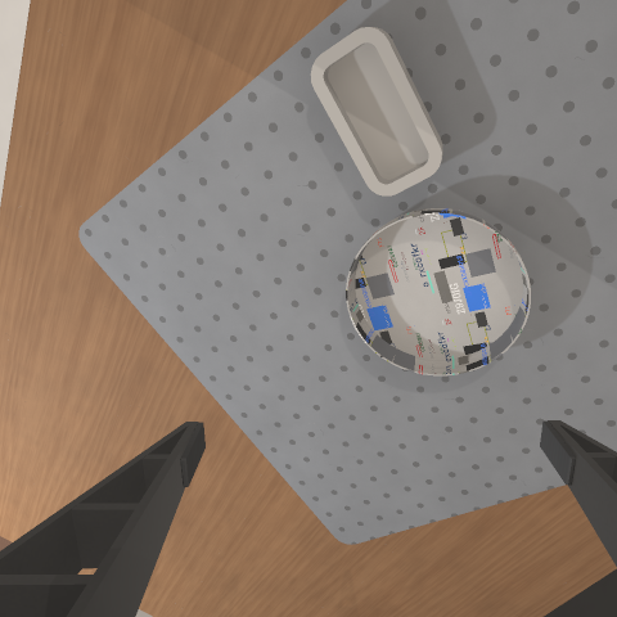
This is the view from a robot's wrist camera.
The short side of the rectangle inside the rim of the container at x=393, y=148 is 4 cm.
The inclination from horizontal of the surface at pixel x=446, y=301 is 0°.
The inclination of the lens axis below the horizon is 58°.
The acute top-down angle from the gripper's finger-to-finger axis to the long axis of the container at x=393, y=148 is 59°.
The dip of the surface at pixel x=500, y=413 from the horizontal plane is 0°.
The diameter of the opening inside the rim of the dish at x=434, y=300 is 13 cm.
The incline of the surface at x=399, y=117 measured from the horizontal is 0°.
